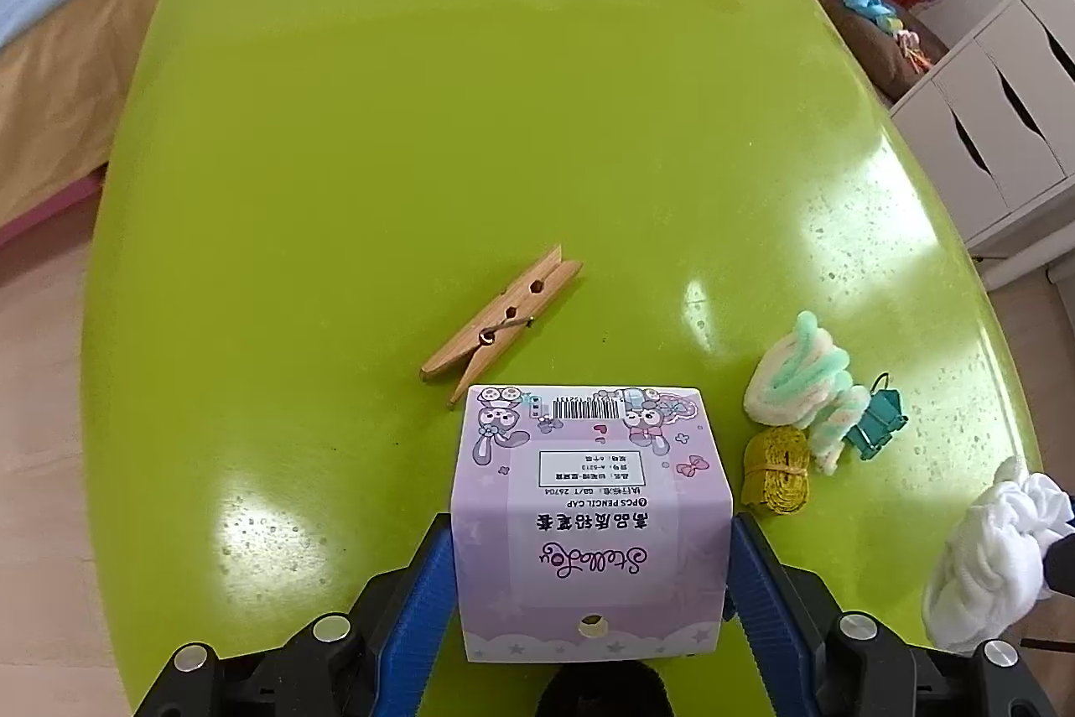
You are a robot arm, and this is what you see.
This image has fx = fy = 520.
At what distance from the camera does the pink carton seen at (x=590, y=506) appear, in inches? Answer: 4.4 inches or so.
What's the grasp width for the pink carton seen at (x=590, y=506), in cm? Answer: Something like 6.3 centimetres.
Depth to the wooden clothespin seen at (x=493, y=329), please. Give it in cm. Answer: I'd estimate 14.4 centimetres.
